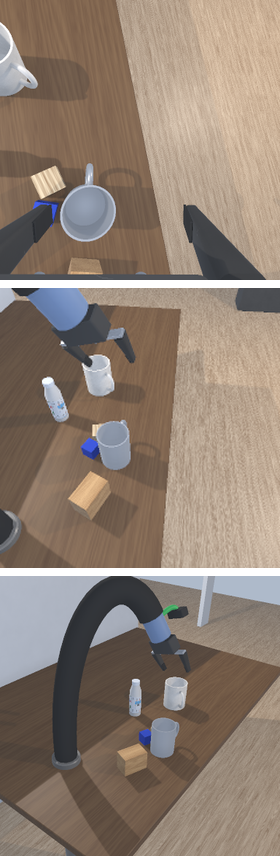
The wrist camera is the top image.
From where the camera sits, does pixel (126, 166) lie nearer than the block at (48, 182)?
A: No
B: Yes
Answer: A: No
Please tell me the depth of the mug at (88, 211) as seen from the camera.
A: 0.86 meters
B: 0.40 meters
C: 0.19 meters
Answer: B: 0.40 meters
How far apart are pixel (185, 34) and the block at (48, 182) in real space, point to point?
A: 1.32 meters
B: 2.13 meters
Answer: A: 1.32 meters
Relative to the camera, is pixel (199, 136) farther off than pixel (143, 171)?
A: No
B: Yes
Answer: B: Yes
